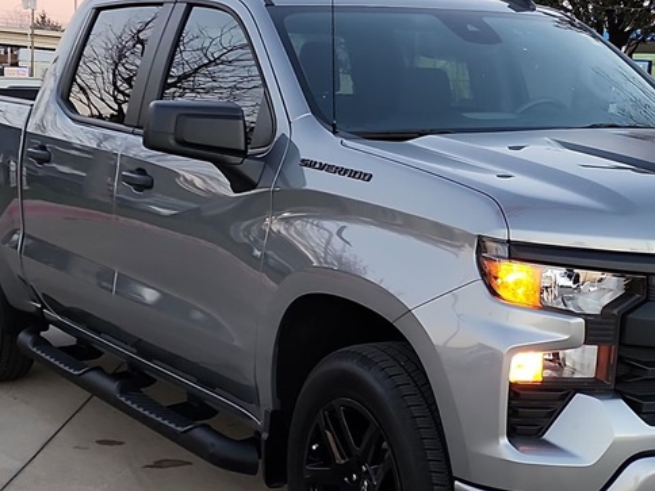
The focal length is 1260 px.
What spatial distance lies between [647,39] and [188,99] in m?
23.5

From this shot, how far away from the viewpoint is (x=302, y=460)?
3.81 m

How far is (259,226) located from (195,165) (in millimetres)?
510

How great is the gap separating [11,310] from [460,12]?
9.10 feet

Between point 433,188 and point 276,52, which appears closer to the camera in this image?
point 433,188

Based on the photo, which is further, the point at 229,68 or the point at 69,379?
the point at 69,379

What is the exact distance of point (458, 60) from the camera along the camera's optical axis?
453 centimetres

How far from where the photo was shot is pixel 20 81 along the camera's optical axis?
928 cm

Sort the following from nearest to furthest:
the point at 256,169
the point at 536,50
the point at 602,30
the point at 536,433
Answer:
the point at 536,433 < the point at 256,169 < the point at 536,50 < the point at 602,30

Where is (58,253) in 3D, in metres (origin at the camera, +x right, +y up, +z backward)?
(-1.13, -0.04, -5.45)

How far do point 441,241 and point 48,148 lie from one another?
2780 millimetres

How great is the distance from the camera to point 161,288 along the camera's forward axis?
15.1 feet

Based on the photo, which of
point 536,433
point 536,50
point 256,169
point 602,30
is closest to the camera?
point 536,433

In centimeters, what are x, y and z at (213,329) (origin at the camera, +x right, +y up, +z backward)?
(-38, -28, -429)

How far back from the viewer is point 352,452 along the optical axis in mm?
3625

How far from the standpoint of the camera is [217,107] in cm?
392

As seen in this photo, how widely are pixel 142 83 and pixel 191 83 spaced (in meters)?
0.36

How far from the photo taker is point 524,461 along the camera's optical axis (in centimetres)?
301

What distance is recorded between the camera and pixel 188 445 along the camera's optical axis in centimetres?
434

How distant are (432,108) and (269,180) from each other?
25.6 inches

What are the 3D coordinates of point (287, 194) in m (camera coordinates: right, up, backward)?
(-0.12, 0.16, -3.90)

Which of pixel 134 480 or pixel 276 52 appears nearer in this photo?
pixel 276 52

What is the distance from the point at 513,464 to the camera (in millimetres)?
3025
